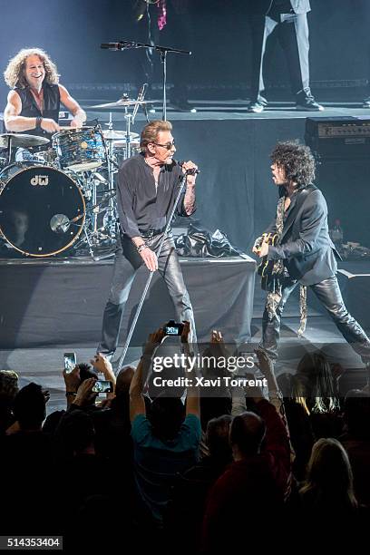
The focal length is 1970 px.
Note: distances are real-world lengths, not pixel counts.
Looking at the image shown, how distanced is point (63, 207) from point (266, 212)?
3717 mm

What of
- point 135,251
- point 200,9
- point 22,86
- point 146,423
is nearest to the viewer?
point 146,423

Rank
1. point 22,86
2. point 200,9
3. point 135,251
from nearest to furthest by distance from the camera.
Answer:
point 135,251 < point 22,86 < point 200,9

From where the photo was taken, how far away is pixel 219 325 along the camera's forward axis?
1747 cm

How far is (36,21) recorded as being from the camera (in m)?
21.1

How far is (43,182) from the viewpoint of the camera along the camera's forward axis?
17.1m

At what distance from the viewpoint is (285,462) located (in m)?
7.31

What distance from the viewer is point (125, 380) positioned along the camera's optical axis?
9.15 meters

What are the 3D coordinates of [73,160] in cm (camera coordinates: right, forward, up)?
(-100, 1762, 104)

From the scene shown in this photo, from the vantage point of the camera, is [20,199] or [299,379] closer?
[299,379]

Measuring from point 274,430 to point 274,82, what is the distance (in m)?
14.7

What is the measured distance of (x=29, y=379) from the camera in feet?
50.2

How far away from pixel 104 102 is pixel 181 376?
9.43 metres

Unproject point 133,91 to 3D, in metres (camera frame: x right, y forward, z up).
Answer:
(-0.56, 21.47, 2.03)

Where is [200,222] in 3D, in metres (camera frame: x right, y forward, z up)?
(0.16, 20.11, 0.56)

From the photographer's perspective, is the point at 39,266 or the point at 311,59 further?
the point at 311,59

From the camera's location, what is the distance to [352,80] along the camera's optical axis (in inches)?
879

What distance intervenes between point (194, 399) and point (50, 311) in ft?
29.3

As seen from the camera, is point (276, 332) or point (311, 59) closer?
point (276, 332)

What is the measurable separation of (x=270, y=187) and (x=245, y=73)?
2301 mm

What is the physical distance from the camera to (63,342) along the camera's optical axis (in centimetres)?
1719

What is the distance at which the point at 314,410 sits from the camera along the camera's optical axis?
9062 millimetres

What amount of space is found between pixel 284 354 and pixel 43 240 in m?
2.37
